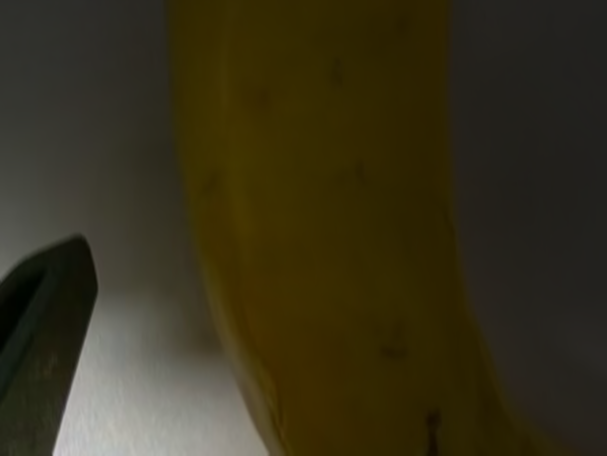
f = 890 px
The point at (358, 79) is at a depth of 3.9 in.
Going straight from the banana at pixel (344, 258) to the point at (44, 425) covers 1.7 in.
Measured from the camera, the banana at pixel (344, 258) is 4.1 in away.
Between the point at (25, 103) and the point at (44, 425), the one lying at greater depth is the point at (25, 103).
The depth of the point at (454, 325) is 4.5 in.
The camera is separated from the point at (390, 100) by 4.0 in.
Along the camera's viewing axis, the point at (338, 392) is 4.3 in out.
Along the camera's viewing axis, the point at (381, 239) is 4.1 in out.
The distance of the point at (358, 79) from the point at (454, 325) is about 1.4 in.
